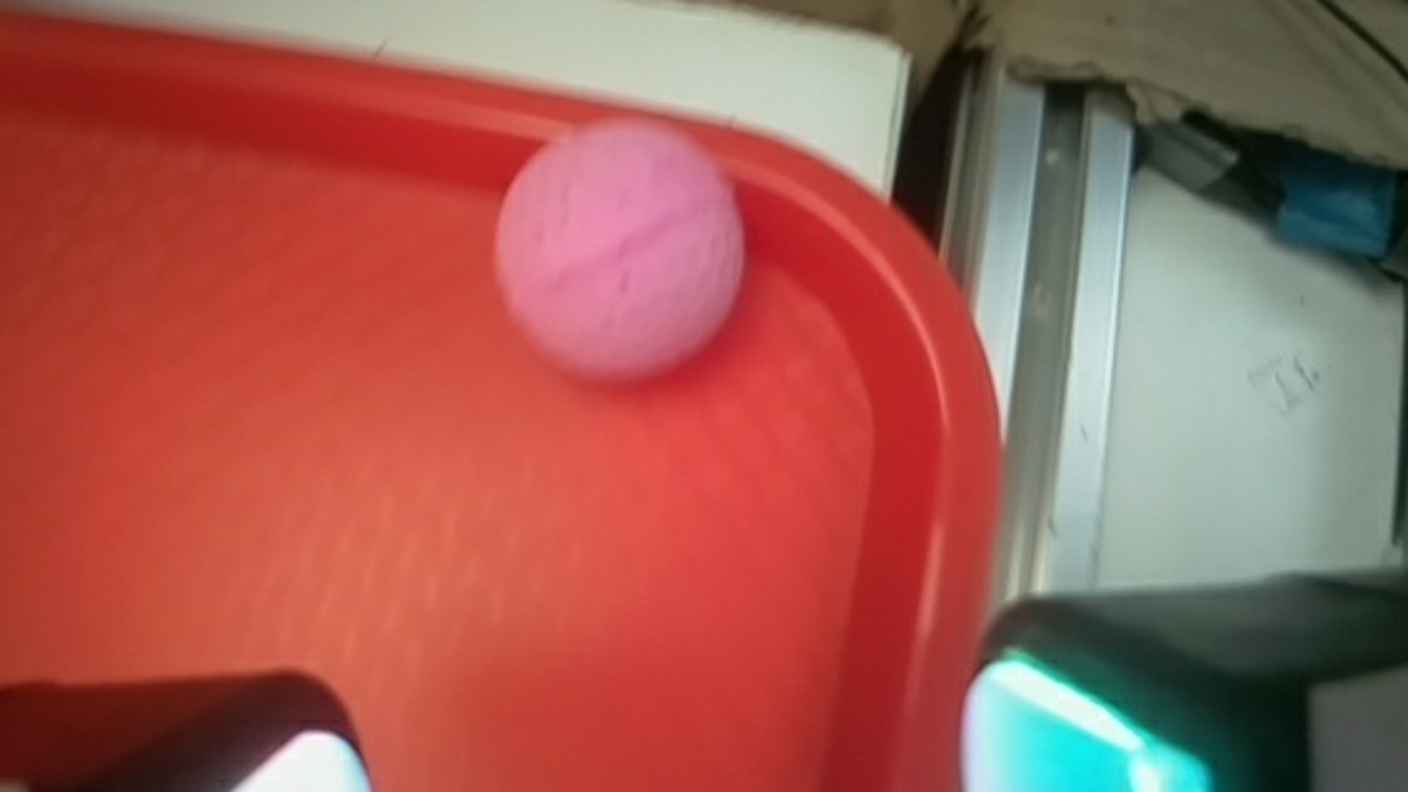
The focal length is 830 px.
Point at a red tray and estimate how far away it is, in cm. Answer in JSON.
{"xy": [420, 570], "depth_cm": 14.8}
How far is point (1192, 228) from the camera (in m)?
0.187
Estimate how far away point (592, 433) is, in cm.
15.5
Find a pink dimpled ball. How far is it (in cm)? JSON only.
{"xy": [620, 248], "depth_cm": 12.1}
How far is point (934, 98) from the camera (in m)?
0.187
